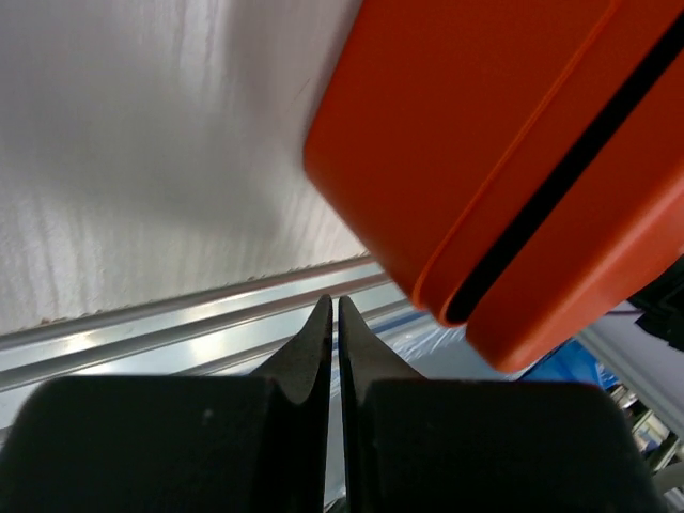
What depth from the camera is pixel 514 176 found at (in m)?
0.08

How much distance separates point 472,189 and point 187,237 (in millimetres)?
75

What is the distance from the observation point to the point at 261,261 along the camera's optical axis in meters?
0.14

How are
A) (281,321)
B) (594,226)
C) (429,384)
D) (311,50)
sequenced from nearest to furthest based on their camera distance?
1. (429,384)
2. (594,226)
3. (311,50)
4. (281,321)

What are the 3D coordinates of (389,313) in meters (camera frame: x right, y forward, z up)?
(0.026, 0.235, -0.031)

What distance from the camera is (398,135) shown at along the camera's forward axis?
3.80 inches

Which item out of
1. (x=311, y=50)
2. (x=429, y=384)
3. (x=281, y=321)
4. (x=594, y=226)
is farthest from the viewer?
(x=281, y=321)

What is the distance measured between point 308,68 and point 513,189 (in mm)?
55

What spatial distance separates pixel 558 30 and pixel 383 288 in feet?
0.48

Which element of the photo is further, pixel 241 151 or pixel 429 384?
pixel 241 151

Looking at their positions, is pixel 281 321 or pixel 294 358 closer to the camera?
pixel 294 358

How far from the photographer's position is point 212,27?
81 millimetres

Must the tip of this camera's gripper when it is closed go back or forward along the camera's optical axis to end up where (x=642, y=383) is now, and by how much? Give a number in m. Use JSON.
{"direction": "forward", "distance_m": 0.498}

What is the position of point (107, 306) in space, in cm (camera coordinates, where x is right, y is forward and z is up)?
(-6.6, 11.6, -1.3)

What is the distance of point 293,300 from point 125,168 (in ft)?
0.30

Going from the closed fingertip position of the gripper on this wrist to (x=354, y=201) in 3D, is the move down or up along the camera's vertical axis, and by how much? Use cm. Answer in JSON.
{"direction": "up", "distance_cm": 3.3}

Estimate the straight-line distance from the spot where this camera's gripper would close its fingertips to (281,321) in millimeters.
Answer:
35

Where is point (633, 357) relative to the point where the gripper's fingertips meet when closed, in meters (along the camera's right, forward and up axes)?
(0.463, 0.508, -0.138)

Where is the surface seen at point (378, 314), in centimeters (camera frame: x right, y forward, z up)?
(1.9, 22.6, -3.0)

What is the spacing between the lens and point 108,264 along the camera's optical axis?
106mm

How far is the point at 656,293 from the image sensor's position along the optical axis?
1.154 feet

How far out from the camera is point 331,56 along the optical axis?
10.1 centimetres

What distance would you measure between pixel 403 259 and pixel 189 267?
2.52 inches

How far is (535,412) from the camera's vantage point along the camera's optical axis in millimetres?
33

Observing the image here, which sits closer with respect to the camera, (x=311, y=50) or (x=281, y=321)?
(x=311, y=50)

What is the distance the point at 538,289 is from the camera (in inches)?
3.21

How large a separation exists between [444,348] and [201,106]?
305 millimetres
